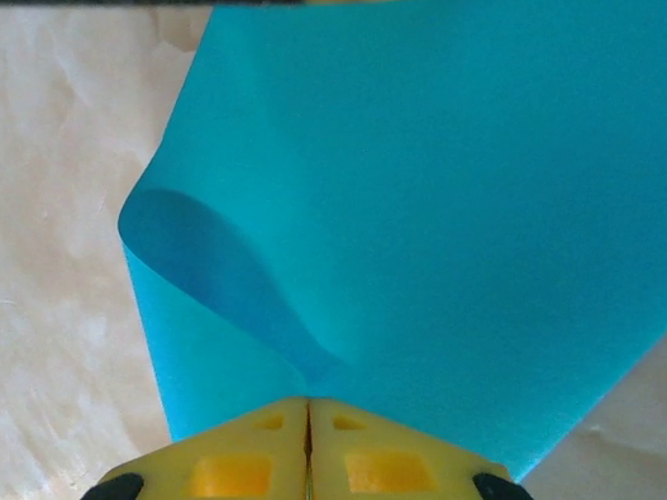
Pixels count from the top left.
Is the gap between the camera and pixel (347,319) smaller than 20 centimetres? Yep
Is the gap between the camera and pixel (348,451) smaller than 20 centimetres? Yep
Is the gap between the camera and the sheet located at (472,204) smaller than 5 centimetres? Nope
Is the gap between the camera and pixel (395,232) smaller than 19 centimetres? Yep
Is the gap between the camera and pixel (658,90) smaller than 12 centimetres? Yep
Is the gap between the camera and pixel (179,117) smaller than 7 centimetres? Nope
